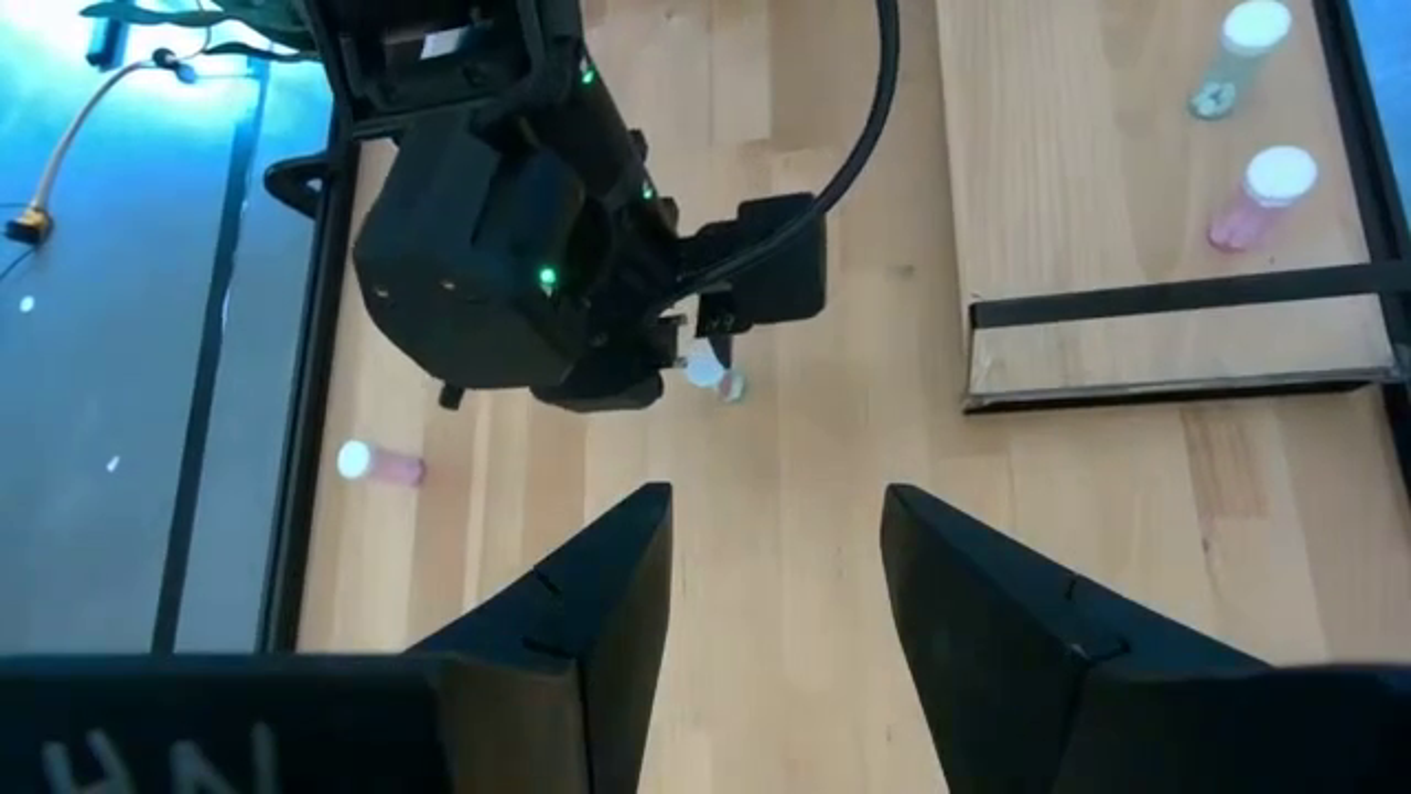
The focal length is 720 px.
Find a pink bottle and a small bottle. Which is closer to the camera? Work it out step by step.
Pink bottle: at (364, 462), depth ~ 49.3 cm
Small bottle: at (1282, 175), depth ~ 32.1 cm
Comparison: 32.1 < 49.3
Answer: small bottle
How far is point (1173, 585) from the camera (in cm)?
38.8
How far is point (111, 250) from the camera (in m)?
2.046
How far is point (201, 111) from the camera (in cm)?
208.3
